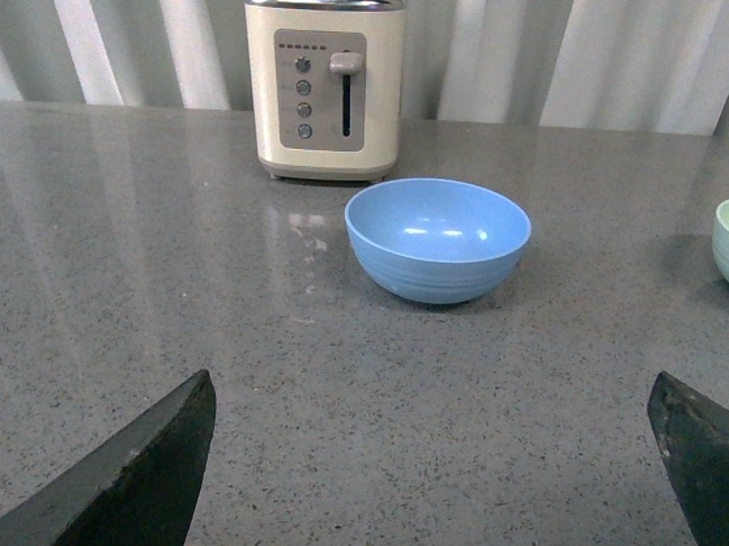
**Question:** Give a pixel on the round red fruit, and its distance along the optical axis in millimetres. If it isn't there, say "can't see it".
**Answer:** can't see it

**Question:** How far is the spot at pixel (723, 478) from the spot at pixel (501, 79)? Report lengths in millimetres. Answer in a sentence.
**Answer:** I get 758mm.

